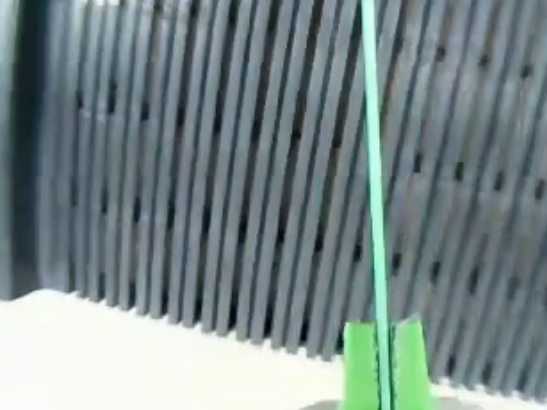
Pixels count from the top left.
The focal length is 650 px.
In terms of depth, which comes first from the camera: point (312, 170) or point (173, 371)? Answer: Point (312, 170)
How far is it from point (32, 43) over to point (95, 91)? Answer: 3.5 cm
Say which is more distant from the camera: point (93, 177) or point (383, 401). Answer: Point (93, 177)
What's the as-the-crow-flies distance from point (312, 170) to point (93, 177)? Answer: 9.5 cm
